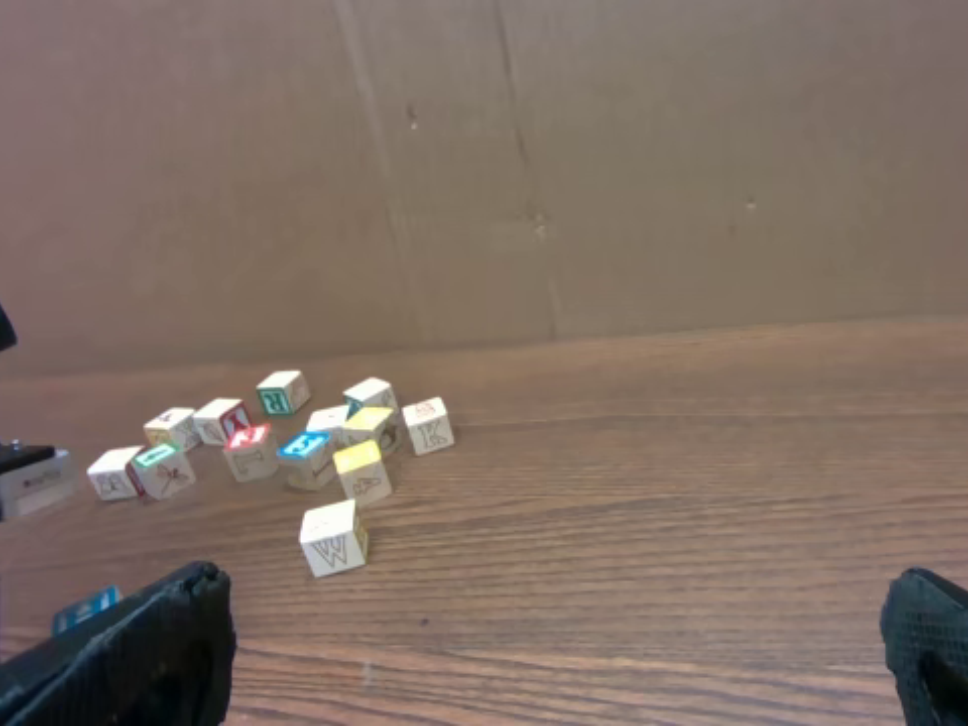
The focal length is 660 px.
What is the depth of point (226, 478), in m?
0.514
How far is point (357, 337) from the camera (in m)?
0.713
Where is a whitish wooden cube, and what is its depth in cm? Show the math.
Pixel: (333, 535)
Endpoints: (326, 507), (342, 570)
Apparent size = sqrt((342 - 326)^2 + (570 - 507)^2) = 65 px
True size ≈ 3.8 cm
Distance = focal length * true size / apparent size = 660 * 3.8 / 65 = 38.6 cm
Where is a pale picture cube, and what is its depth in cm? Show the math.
Pixel: (285, 390)
Endpoints: (259, 393), (309, 393)
Apparent size = 309 - 259 = 50 px
True size ≈ 4.3 cm
Distance = focal length * true size / apparent size = 660 * 4.3 / 50 = 56.8 cm
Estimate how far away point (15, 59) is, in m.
0.656
